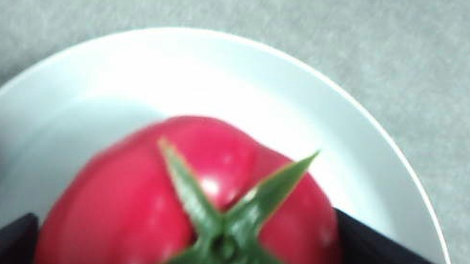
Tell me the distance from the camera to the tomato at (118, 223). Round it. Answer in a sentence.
It's roughly 4 inches from the lens.

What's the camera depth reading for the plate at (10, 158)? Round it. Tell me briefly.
6 inches from the camera.

